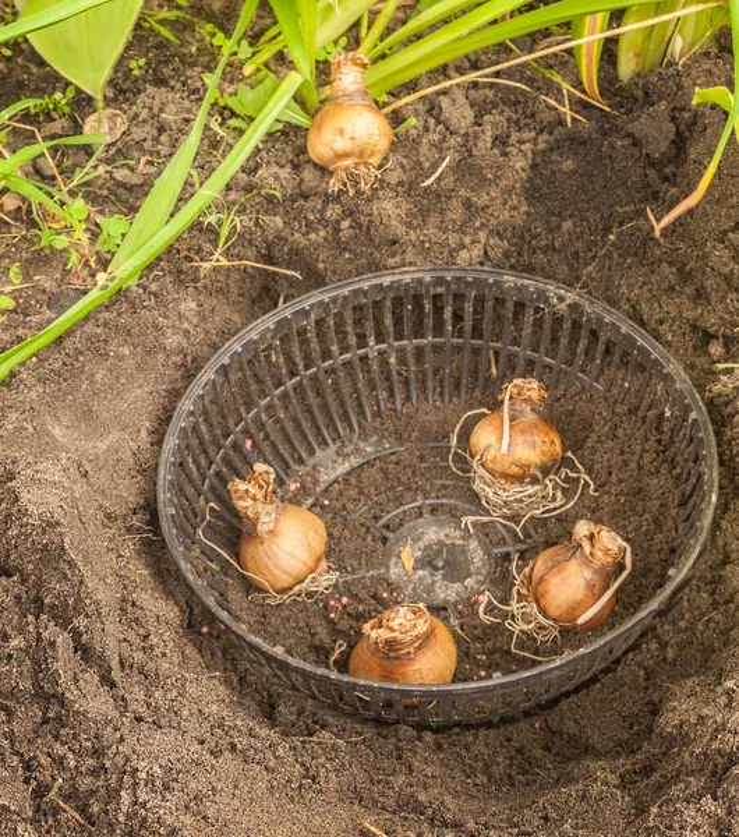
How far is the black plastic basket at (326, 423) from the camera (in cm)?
127.9
